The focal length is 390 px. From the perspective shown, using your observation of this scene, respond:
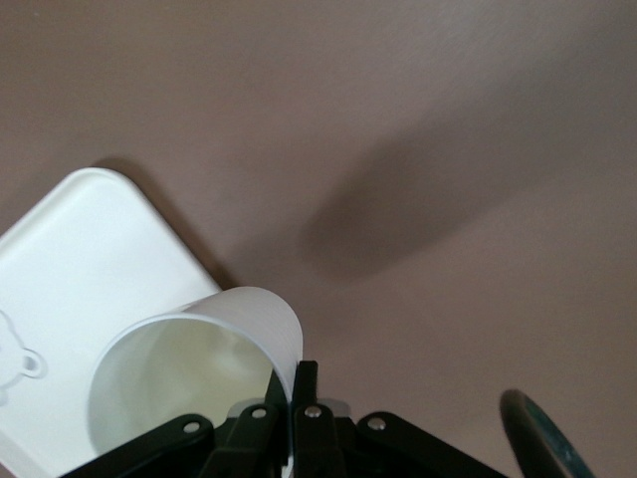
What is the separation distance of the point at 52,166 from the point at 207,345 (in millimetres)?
191

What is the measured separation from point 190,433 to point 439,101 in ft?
0.714

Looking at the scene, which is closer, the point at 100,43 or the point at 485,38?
the point at 485,38

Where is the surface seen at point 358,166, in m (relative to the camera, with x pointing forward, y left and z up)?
(0.253, -0.025, 0.048)

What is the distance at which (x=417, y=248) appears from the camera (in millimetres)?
266

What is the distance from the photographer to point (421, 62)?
8.99 inches

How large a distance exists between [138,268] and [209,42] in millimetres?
170

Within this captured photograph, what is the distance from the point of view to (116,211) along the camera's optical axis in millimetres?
279

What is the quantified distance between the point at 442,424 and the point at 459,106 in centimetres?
24.4

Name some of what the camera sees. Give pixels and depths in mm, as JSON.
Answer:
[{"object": "cup", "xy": [190, 369], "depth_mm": 191}]

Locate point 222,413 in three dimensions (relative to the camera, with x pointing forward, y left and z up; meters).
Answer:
(0.187, 0.048, -0.084)

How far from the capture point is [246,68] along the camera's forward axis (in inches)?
9.54

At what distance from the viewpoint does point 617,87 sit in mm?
219

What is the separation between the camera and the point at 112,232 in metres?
0.285

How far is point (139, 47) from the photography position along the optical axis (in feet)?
0.808

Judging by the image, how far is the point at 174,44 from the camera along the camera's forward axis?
0.243m

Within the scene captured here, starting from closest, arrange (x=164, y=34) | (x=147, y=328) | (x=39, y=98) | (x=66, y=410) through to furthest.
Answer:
(x=147, y=328), (x=164, y=34), (x=39, y=98), (x=66, y=410)

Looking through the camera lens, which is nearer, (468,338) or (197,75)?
(197,75)
